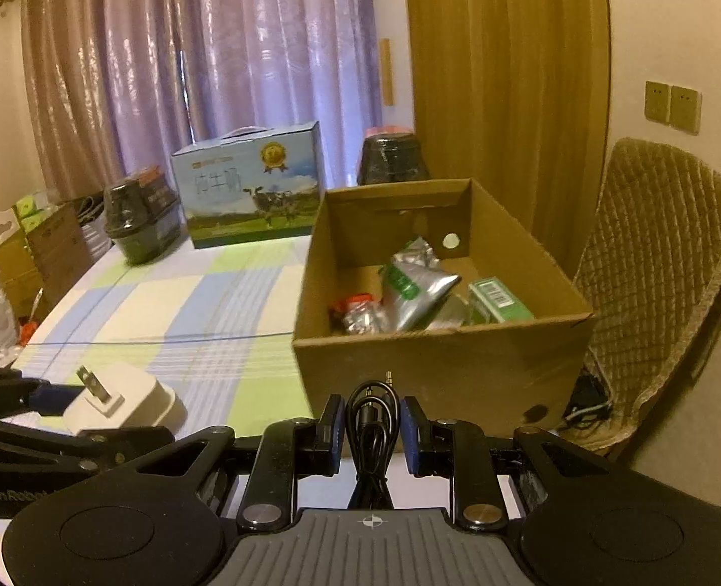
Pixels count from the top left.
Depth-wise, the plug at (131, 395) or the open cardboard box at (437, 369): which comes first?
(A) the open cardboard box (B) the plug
B
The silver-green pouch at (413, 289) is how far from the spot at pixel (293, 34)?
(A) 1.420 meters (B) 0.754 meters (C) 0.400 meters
A
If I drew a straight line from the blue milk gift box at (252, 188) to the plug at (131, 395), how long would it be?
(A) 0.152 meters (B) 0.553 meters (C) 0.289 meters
B
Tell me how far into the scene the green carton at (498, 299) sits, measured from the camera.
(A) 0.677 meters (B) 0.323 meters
B
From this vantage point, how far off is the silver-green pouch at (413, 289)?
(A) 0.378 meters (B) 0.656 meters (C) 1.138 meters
A
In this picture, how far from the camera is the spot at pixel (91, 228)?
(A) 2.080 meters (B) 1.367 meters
B
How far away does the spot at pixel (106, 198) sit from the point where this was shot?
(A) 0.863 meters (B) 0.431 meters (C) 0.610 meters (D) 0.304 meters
C
